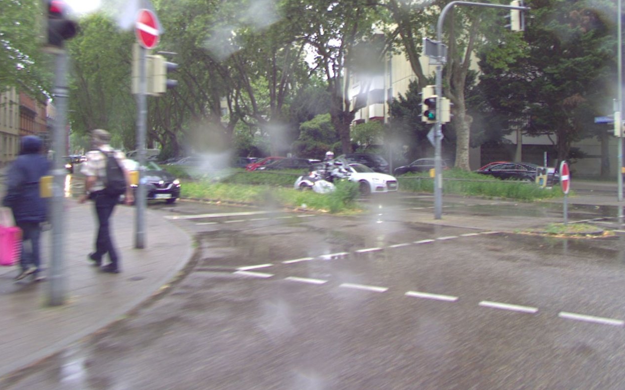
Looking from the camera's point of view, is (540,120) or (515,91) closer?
(540,120)

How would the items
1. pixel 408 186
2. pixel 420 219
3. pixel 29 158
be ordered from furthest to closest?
pixel 408 186 → pixel 420 219 → pixel 29 158

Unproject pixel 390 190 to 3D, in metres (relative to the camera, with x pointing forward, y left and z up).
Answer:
(21.00, -3.22, 0.23)

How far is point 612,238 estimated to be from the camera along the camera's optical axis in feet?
31.0

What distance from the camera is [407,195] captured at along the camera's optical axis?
20.5m

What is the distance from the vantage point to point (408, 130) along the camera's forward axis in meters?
39.0

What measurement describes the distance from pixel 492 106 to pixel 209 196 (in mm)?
30773

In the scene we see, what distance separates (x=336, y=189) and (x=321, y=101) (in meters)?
54.1

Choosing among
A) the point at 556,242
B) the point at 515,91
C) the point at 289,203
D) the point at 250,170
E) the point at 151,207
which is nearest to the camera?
the point at 556,242

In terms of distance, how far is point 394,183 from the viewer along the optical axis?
822 inches

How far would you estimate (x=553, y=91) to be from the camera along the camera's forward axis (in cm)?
3213

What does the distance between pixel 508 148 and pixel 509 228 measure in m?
39.5

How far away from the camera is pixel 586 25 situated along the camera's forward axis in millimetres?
30863

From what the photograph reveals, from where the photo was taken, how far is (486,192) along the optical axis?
20820 millimetres

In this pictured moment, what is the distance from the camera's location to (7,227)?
527 cm

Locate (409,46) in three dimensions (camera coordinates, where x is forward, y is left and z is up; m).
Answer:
(23.58, -4.59, 6.85)

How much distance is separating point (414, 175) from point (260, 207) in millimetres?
11012

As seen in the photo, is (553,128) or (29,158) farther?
(553,128)

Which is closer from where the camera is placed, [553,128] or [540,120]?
[540,120]

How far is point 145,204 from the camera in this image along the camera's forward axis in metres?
14.0

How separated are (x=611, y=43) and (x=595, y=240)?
25616 mm

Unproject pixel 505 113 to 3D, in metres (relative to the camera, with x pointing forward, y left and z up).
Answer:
(36.70, -13.79, 5.73)

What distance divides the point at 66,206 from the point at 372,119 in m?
43.7
